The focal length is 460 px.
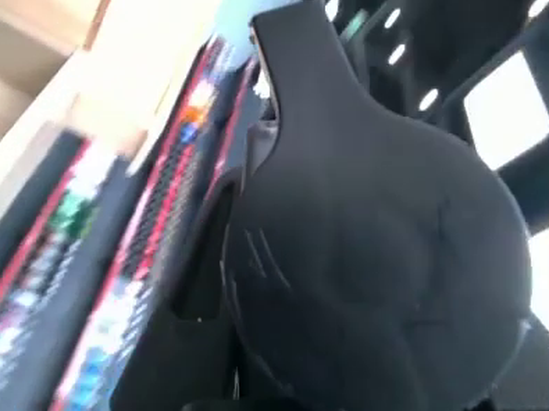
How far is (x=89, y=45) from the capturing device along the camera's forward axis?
821 mm

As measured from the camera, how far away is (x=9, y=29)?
2.601 ft

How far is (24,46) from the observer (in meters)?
0.816

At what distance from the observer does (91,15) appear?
0.785 metres

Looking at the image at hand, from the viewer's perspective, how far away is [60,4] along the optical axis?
2.540 feet

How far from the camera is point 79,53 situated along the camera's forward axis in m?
0.811

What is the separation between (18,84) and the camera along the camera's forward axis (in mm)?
869
